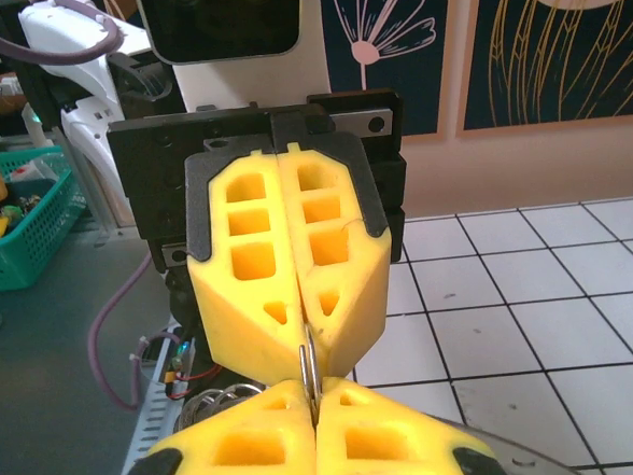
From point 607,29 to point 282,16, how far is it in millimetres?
700

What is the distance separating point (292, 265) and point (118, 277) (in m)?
0.616

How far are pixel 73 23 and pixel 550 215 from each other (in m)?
0.674

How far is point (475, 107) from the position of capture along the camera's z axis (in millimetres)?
678

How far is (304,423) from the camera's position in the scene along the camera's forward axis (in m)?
0.070

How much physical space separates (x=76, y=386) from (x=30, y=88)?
0.326 meters

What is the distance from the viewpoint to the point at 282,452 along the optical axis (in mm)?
66

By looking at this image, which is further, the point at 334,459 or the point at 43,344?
the point at 43,344

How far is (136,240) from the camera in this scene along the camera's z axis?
71.3cm

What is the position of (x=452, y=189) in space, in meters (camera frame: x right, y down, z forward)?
(0.237, -0.084, 0.750)

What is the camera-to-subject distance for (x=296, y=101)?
0.157 m

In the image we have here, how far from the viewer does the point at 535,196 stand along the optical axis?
0.764 meters

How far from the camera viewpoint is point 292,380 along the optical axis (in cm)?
8.8

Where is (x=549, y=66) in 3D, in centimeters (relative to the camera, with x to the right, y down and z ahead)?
(35.0, -25.7, 64.8)

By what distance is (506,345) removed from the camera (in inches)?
18.99

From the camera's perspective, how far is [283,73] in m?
0.147

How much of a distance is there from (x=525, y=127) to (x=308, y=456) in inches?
29.66

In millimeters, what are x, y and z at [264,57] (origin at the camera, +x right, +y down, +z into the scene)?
(-17, -59, 141)

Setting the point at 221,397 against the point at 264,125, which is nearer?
the point at 264,125

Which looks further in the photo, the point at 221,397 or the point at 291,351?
the point at 221,397

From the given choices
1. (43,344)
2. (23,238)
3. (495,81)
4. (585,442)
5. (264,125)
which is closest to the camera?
(264,125)

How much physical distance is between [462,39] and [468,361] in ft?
1.477

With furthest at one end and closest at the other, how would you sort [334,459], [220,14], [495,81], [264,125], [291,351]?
[495,81], [264,125], [220,14], [291,351], [334,459]
